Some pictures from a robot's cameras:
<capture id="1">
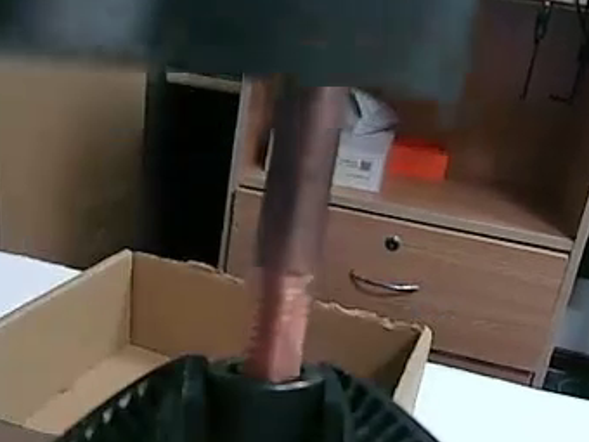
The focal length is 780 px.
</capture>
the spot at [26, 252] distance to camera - 128.0 cm
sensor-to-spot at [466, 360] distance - 116.5 cm
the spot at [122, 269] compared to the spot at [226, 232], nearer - The spot at [122, 269]
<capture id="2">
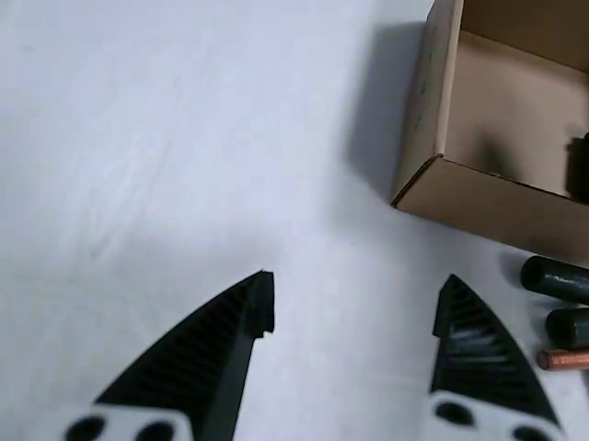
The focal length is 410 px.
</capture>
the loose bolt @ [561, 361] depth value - 19.2 cm
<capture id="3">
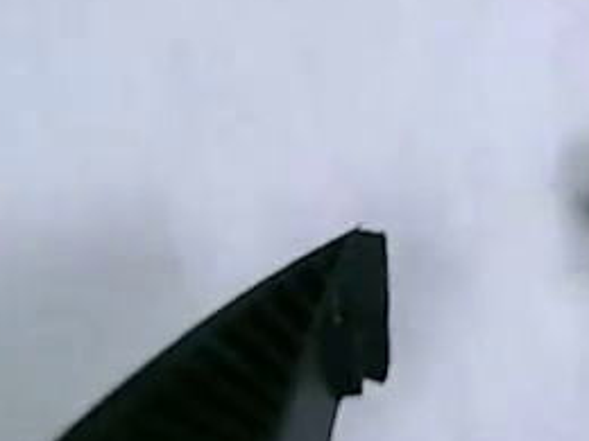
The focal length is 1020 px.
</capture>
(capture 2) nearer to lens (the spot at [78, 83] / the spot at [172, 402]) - The spot at [172, 402]
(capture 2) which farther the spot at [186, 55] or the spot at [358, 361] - The spot at [186, 55]
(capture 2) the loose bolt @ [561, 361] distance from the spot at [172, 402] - 18.6 cm
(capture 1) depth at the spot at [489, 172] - 135.7 cm
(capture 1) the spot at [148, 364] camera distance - 38.0 cm
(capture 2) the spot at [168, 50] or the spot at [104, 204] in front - The spot at [104, 204]
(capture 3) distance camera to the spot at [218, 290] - 17.6 cm
